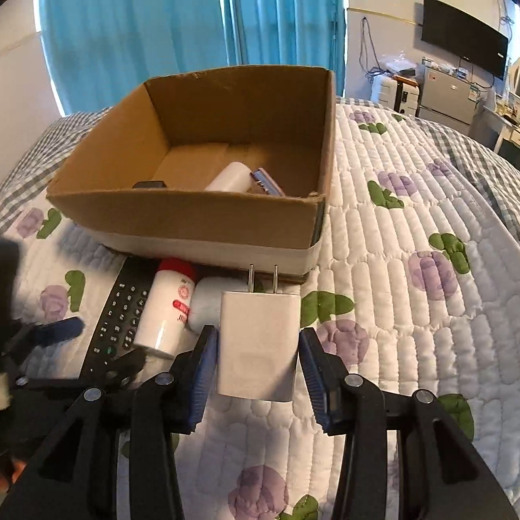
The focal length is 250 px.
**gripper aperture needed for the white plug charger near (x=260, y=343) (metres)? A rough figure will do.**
0.04 m

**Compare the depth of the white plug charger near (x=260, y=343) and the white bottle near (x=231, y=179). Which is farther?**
the white bottle

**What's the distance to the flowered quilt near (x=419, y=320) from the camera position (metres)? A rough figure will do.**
0.15 m

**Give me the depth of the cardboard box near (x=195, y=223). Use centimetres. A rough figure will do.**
14 cm

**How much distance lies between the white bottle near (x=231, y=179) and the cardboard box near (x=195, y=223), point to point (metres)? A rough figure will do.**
0.10 m

